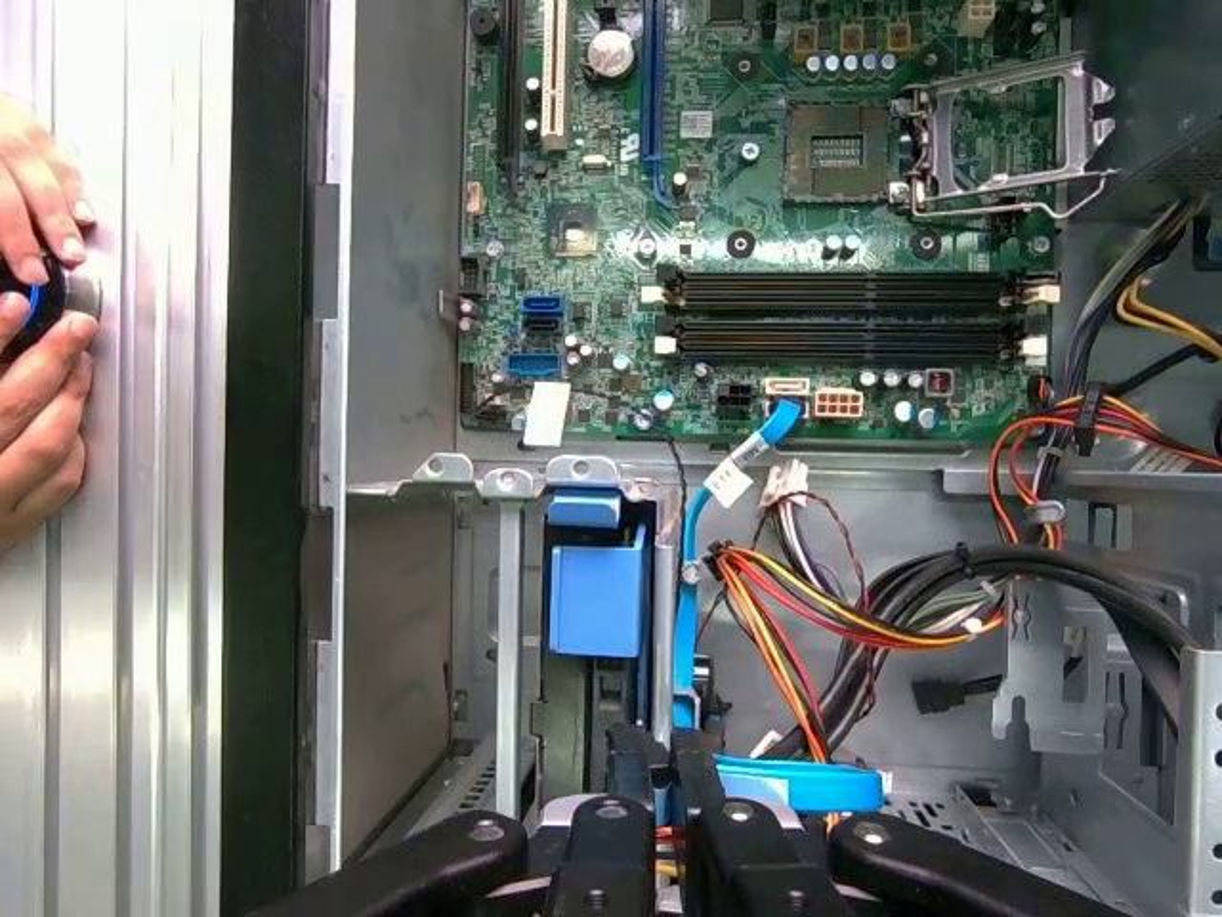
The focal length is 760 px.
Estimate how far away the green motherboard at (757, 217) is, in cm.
31.3
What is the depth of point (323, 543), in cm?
18.0
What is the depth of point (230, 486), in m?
0.175
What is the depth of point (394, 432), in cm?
27.1
